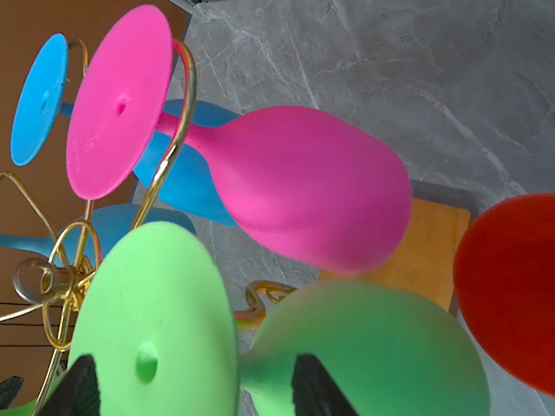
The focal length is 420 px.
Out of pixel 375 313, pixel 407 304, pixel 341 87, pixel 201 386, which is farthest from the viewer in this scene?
pixel 341 87

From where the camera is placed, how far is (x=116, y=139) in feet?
0.484

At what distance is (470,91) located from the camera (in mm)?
424

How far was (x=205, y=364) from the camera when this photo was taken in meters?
0.106

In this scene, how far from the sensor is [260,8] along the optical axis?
617mm

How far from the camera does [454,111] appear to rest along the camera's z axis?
1.414 feet

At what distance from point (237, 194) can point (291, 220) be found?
2.8 centimetres

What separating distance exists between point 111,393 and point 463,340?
6.41 inches

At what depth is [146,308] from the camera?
124 mm

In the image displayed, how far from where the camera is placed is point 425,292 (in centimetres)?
40.3

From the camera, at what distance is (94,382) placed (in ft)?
0.298

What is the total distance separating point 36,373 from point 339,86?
736 millimetres

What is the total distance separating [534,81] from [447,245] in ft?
0.500

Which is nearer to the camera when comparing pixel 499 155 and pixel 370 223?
pixel 370 223

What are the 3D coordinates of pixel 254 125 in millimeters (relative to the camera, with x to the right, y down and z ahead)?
(-12, -38, 199)

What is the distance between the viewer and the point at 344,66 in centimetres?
51.2

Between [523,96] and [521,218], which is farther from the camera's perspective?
[523,96]

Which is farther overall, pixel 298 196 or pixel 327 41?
pixel 327 41

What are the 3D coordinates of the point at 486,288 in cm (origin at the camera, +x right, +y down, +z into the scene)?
(10.5, 3.6, 25.2)

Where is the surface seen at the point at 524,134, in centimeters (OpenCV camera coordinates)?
(20.3, -6.3, 39.6)

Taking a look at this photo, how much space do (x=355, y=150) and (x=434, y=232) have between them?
0.213 meters

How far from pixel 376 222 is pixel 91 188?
5.66 inches

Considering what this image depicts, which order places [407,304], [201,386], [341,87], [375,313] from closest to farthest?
[201,386] → [375,313] → [407,304] → [341,87]
